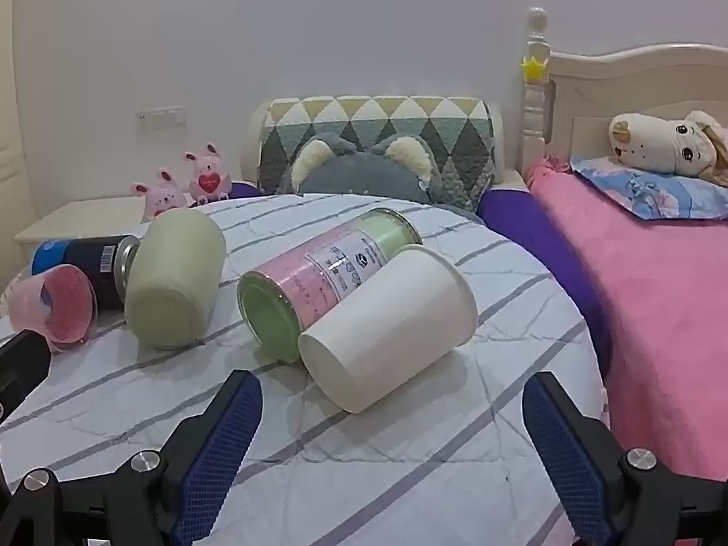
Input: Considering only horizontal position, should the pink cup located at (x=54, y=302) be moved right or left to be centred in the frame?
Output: right
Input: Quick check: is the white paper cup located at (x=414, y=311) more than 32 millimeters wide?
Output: Yes
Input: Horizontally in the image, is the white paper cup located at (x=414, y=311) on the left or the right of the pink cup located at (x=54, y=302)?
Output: right
